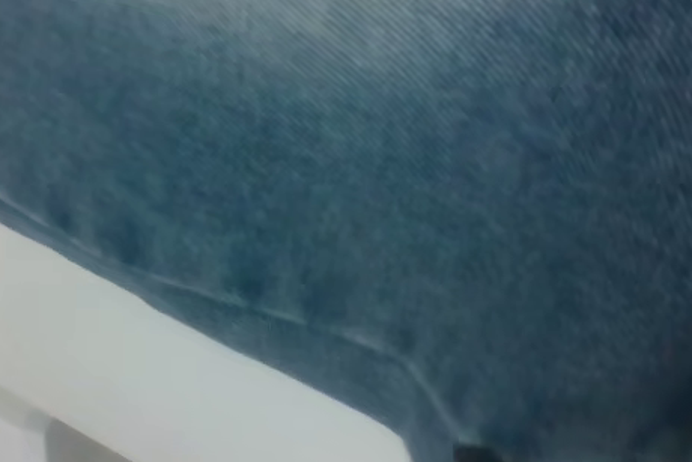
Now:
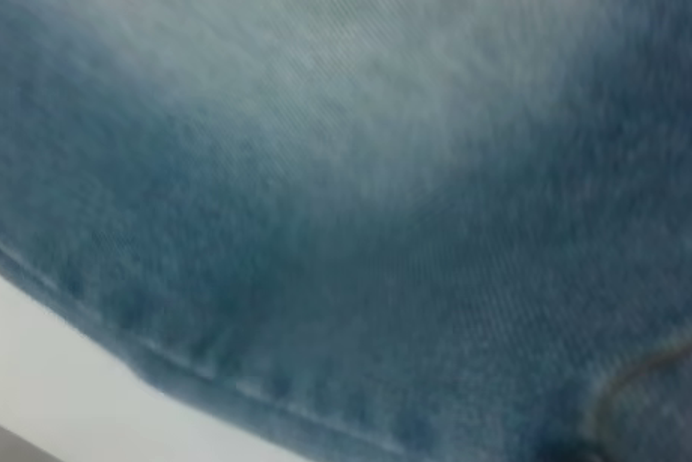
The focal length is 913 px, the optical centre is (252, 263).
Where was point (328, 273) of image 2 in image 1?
[319, 175]
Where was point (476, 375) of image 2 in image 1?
[509, 288]
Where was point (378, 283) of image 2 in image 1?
[379, 182]
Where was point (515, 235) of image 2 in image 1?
[545, 96]
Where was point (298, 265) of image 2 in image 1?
[283, 170]
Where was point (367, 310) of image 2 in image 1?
[370, 218]
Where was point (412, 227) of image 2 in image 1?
[413, 104]
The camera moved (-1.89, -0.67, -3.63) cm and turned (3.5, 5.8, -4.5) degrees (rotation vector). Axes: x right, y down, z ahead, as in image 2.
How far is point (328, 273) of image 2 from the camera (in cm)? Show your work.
Match in image 1: (319, 175)
Lens distortion: small
Without the rotation = (319, 175) rotated by (-3.5, -5.8, 4.5) degrees = (231, 233)
Shift in x = 231 − 328 = -97 px
Pixels from centre = 231 − 252 = -21 px
Depth = (focal length × move right − pixels from centre × move ahead) / shift = (913 × (-1.89) − (-21) × (-3.63)) / (-97) = (-1725.57 − 76.23) / (-97) = -1801.8 / (-97) = 18.6 cm
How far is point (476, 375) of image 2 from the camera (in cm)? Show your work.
Match in image 1: (509, 288)
Lens distortion: small
Without the rotation = (509, 288) rotated by (-3.5, -5.8, 4.5) degrees = (408, 359)
Shift in x = 408 − 476 = -68 px
Pixels from centre = 408 − 252 = 156 px
Depth = (focal length × move right − pixels from centre × move ahead) / shift = (913 × (-1.89) − 156 × (-3.63)) / (-68) = (-1725.57 − (-566.28)) / (-68) = -1159.29 / (-68) = 17.0 cm
